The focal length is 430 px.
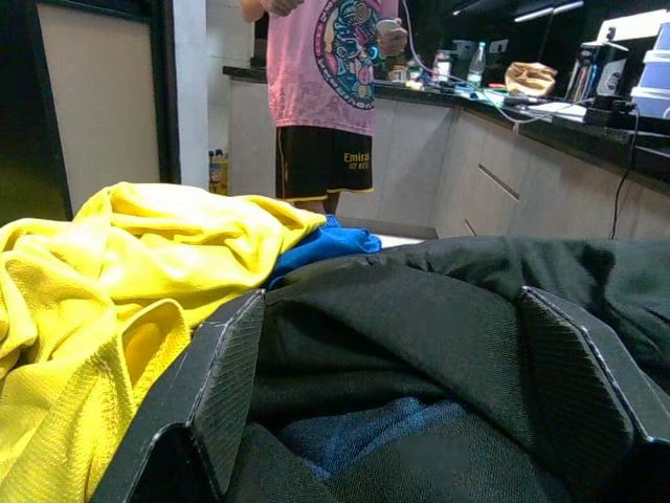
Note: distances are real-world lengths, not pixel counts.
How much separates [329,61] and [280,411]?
1147 millimetres

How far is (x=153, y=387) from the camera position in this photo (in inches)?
2.96

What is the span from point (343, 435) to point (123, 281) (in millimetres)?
154

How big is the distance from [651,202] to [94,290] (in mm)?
855

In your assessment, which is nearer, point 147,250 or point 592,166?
point 147,250

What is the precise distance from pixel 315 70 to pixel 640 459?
3.874ft

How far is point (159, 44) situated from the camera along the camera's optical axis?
0.910 metres

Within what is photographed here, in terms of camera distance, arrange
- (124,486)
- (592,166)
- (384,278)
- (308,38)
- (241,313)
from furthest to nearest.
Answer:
(308,38) → (592,166) → (384,278) → (241,313) → (124,486)

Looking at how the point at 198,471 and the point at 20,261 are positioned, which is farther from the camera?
the point at 20,261

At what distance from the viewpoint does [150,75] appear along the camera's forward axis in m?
0.906

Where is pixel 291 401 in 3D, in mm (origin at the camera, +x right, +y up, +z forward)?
(-12, -40, 115)

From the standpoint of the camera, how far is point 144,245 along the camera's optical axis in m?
0.233

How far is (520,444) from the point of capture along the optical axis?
0.289ft

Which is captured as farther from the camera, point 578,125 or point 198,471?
point 578,125

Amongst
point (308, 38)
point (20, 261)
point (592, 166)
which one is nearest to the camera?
point (20, 261)

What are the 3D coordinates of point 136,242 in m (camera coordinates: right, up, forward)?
(-0.107, 0.004, 0.230)

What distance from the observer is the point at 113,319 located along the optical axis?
190mm

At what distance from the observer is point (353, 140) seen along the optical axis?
1.199 m

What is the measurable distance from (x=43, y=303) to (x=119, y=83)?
2.578 ft

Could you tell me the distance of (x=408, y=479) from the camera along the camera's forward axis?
87 millimetres

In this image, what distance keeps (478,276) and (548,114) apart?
1.063 meters

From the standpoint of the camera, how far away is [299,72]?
113.6 cm

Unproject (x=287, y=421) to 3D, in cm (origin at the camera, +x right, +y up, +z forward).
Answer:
(-1.4, -4.5, 11.5)
